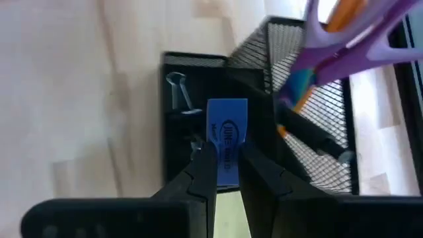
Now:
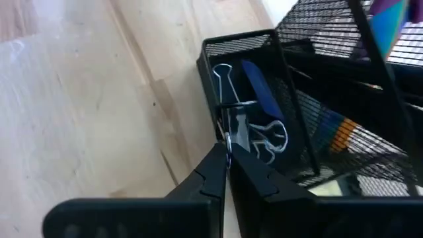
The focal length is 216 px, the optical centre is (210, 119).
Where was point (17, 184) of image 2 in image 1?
out of view
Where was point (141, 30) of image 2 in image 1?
[116, 24]
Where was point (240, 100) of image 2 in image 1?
[189, 109]
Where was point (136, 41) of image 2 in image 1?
[109, 32]
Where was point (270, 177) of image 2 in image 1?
on the gripper
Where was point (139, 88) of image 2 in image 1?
[101, 75]
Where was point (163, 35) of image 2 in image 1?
[136, 33]
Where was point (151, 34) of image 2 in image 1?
[125, 29]
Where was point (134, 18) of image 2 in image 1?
[112, 11]
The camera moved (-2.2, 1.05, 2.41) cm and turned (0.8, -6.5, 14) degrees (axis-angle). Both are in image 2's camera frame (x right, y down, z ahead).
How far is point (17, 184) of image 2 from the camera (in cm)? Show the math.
In image 1: out of view, so can't triangulate
Estimated depth ~ 14.1 cm
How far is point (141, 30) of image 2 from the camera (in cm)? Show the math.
In image 1: (116, 24)
Lens distortion: small
Without the rotation = (116, 24) rotated by (-0.8, 6.5, -14) degrees = (126, 53)
Disparity in y = 53 - 30 = 23 px
Pixels from centre = 53 - 119 = -66 px
Depth = (focal length * move down - pixels from centre * move ahead) / disparity = (216 * 1.05 - (-66) * 2.41) / 23 = (226.8 - (-159.06)) / 23 = 385.86 / 23 = 16.8 cm
